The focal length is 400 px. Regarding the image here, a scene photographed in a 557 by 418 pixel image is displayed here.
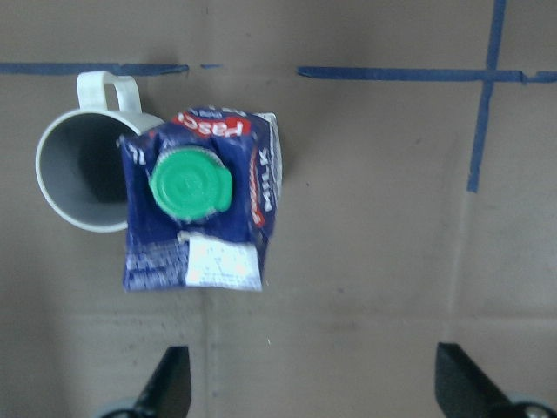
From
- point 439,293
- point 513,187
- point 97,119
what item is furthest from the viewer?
point 439,293

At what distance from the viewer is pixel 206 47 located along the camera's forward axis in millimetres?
335

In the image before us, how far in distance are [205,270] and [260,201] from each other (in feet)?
0.136

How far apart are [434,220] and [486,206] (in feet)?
0.162

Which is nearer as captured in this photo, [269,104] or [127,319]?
[269,104]

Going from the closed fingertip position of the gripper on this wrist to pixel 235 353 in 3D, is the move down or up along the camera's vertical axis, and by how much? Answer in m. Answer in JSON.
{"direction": "down", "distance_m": 0.089}

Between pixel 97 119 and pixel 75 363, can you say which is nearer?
pixel 97 119

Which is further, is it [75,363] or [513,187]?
[75,363]

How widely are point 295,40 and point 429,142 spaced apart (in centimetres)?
14.6

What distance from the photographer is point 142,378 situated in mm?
419

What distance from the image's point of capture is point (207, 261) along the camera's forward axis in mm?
186

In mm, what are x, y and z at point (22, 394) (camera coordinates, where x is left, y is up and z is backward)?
(272, -195, -424)

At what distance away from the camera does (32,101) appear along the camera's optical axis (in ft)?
1.131

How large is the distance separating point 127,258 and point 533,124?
1.160ft

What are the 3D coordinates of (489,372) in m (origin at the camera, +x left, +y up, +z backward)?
(-0.221, -0.170, -0.424)

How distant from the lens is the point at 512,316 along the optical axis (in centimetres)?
40.6

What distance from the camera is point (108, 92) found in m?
0.335

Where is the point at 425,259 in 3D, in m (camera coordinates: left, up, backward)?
(-0.140, -0.048, -0.388)

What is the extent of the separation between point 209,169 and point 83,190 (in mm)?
184

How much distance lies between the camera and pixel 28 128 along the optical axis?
0.351 meters

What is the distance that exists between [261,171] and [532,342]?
1.248ft

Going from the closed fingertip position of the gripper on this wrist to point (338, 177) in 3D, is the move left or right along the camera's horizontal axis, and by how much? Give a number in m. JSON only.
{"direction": "right", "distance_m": 0.041}

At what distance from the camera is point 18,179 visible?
36.3 centimetres

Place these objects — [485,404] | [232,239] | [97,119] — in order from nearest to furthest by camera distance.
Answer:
[485,404]
[232,239]
[97,119]

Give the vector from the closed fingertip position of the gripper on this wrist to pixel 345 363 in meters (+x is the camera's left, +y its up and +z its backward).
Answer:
(-0.055, -0.100, -0.257)

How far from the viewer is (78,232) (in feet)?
1.235

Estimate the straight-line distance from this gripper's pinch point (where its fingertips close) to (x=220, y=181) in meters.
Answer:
0.081
